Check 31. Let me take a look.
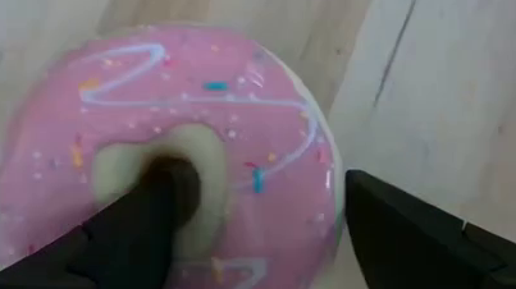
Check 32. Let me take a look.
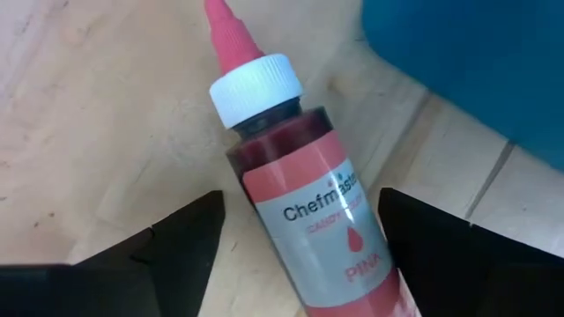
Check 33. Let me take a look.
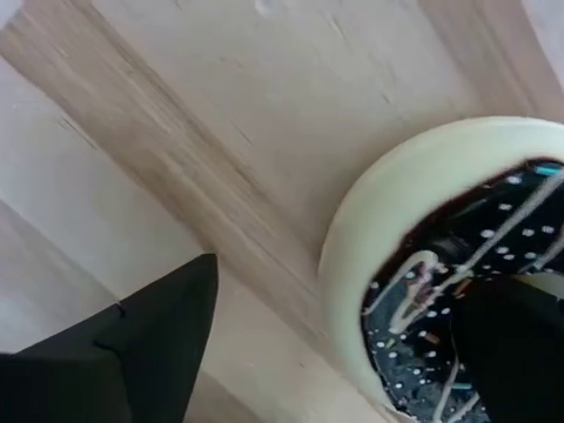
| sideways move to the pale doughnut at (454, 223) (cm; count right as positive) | 1.9 |
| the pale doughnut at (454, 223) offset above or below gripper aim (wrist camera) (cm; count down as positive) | -2.7 |
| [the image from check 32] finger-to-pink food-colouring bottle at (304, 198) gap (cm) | 3.3 |
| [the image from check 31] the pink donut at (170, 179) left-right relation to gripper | left |
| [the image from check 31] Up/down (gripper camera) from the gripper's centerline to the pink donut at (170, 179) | up |
